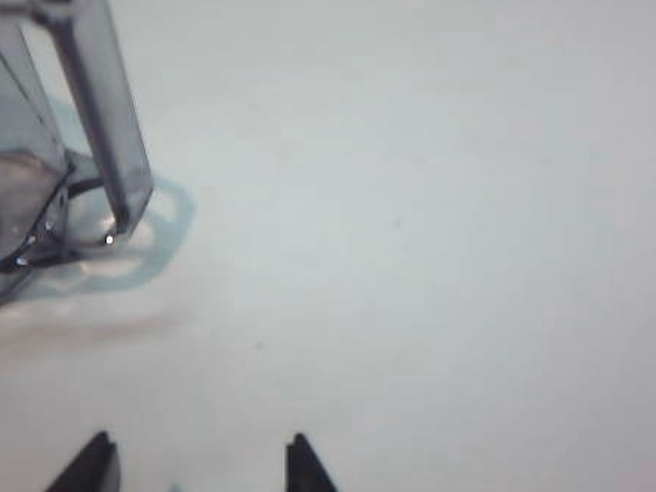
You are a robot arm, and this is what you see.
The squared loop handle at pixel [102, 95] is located 0.071 m from the end effector's fingertips.
